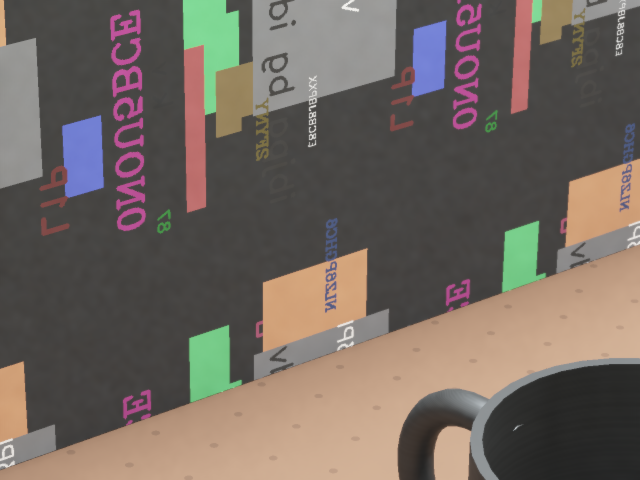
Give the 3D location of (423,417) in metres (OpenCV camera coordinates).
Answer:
(0.027, 0.047, 0.650)

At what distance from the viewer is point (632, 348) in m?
0.808

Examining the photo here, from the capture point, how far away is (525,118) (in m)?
0.814

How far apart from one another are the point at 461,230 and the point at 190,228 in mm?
111

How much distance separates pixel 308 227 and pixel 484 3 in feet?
0.300

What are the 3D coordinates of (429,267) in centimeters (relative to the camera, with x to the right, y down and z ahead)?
(3.6, 0.9, 81.4)

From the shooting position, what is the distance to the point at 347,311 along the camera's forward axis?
0.800 meters

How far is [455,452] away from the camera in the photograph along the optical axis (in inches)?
29.57

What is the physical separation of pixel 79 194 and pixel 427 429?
0.134 m

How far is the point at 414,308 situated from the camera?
81.8 cm

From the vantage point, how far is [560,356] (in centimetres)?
80.3

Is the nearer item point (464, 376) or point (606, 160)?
point (464, 376)

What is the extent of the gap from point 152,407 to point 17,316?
0.215ft

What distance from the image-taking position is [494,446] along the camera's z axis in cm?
62.4

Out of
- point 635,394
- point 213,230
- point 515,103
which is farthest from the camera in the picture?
point 515,103

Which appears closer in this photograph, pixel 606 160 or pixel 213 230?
pixel 213 230

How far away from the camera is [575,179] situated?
33.06 inches

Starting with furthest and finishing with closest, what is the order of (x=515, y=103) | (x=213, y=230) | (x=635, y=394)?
1. (x=515, y=103)
2. (x=213, y=230)
3. (x=635, y=394)

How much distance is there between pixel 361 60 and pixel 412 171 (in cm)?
4.9

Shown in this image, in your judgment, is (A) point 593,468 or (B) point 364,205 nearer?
(A) point 593,468

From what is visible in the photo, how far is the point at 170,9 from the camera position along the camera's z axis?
0.710m

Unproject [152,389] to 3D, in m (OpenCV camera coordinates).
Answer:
(-0.052, 0.047, 0.763)

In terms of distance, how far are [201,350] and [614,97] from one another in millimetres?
174
